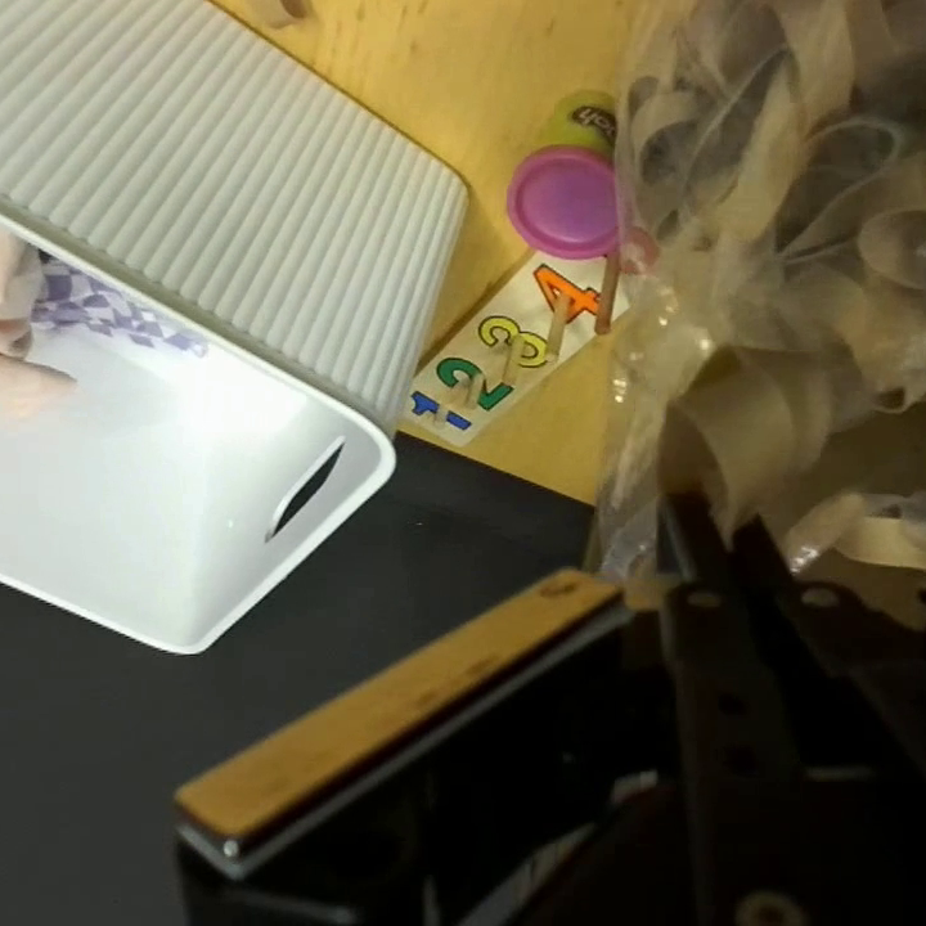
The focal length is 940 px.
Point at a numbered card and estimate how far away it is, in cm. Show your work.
Position in the image: (493, 364)
Edges: (476, 311), (543, 379)
Apparent size = sqrt((543 - 476)^2 + (379 - 311)^2) = 95 px
True size ≈ 5.3 cm
Depth = focal length * true size / apparent size = 940 * 5.3 / 95 = 52.4 cm
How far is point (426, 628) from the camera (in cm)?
61.8
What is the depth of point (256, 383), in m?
0.572
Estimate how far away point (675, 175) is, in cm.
24.7
